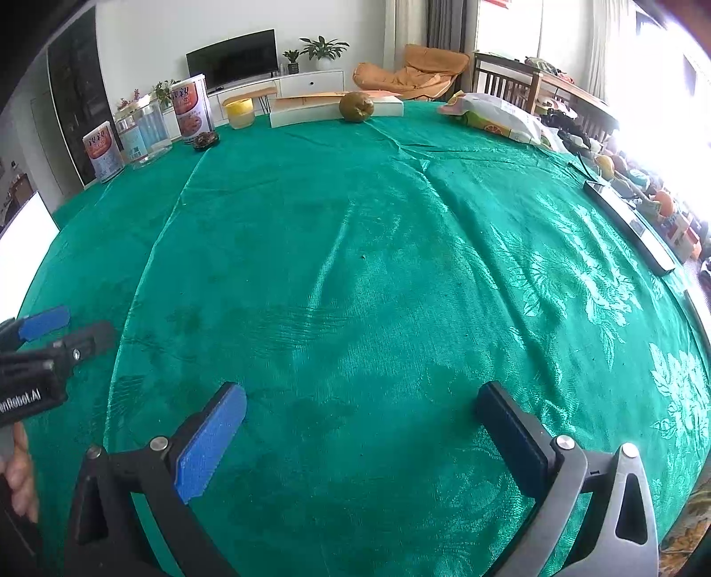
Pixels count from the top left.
proximity winner the crinkled snack bag at (497, 116) vs point (545, 357) ... Point (545, 357).
viewer distance to point (428, 379) ... 11.5 cm.
point (389, 310) vs point (309, 194) farther ... Point (309, 194).
